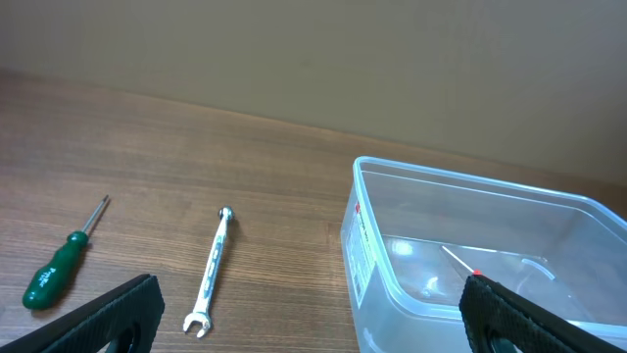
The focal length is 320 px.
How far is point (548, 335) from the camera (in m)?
0.062
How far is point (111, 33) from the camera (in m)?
0.522
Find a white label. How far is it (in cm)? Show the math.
Pixel: (360, 249)
Edge pixels: (355, 205), (364, 291)
Size in the image = sqrt((364 - 355)**2 + (291 - 205)**2) = 86 px
Actual size ~ 7.3 cm
Depth = focal length * actual size / size in the image = 320 * 7.3 / 86 = 27.2 cm
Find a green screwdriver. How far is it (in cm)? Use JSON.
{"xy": [51, 278], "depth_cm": 24.0}
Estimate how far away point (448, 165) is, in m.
0.609
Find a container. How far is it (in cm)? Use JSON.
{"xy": [539, 236], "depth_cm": 39.8}
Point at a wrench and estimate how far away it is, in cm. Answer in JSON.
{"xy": [199, 315], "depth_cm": 24.7}
